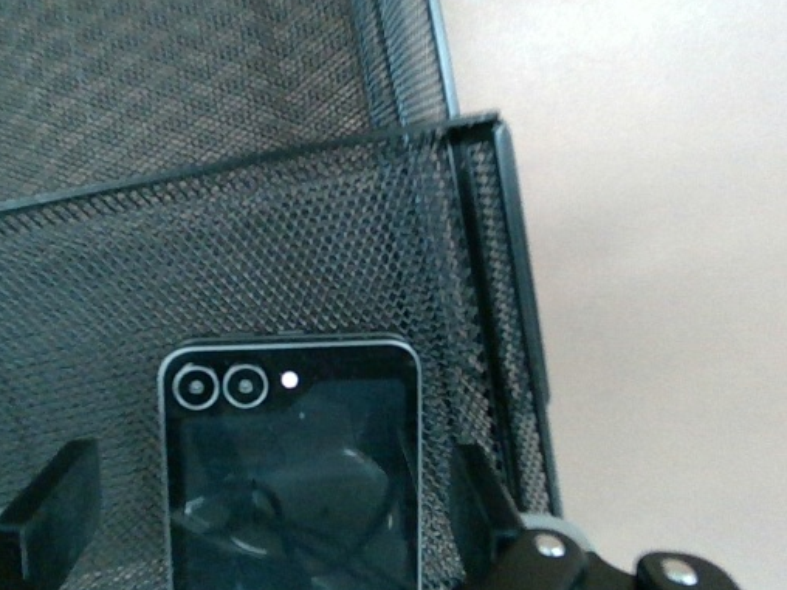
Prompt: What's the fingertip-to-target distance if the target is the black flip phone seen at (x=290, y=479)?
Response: 0.3 inches

